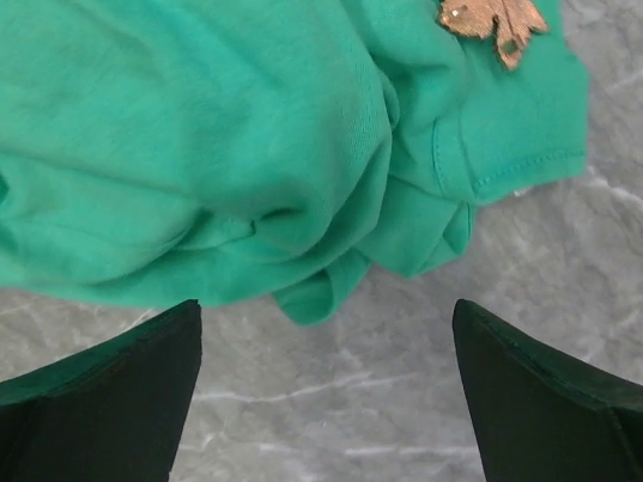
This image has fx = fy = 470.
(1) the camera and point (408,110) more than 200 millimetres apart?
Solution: no
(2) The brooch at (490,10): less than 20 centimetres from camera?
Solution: yes
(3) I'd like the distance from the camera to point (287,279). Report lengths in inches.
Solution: 6.3
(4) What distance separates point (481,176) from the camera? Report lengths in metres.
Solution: 0.162
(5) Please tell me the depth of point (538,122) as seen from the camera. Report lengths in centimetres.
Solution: 16.1
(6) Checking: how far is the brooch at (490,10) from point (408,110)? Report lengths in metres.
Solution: 0.041
